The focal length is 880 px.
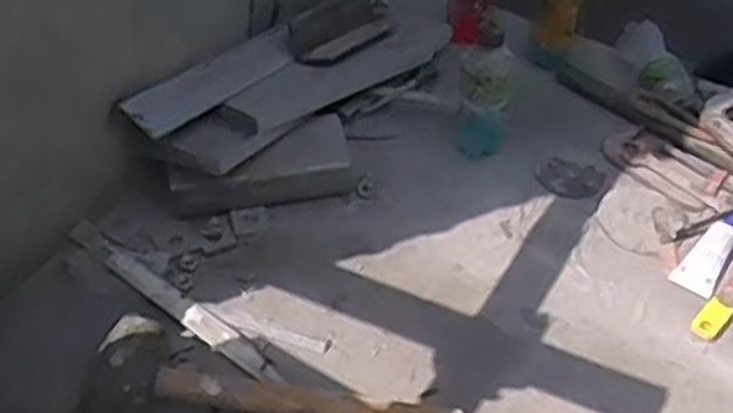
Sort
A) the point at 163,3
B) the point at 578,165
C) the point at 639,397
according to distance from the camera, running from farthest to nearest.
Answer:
1. the point at 578,165
2. the point at 163,3
3. the point at 639,397

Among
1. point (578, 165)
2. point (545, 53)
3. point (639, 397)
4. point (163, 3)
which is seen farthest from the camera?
point (545, 53)

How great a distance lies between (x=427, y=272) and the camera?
942 millimetres

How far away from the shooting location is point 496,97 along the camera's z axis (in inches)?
39.29

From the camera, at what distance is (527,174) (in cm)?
105.5

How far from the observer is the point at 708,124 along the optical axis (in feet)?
3.444

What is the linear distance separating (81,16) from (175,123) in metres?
0.139

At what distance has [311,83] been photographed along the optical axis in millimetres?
1067

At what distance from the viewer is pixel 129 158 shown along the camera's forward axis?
958 mm

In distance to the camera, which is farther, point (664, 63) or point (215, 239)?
point (664, 63)

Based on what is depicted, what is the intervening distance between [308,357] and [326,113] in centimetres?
32.8

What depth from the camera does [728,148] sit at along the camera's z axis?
1034 millimetres

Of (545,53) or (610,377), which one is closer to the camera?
(610,377)

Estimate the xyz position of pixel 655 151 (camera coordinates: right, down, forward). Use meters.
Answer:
(0.356, -0.067, 1.066)

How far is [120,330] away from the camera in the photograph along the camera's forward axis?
2.658 ft

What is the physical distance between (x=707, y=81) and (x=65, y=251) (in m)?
0.842

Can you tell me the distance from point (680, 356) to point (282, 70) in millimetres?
553

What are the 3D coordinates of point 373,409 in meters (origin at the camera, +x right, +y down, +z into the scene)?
(0.007, 0.183, 0.788)

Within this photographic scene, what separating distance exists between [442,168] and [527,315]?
227 millimetres

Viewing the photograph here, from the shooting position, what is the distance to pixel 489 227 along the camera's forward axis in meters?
0.988

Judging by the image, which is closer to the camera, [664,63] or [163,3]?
[163,3]

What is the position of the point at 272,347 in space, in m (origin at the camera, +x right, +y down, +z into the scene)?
(-0.092, 0.139, 0.868)

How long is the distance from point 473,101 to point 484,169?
0.089m
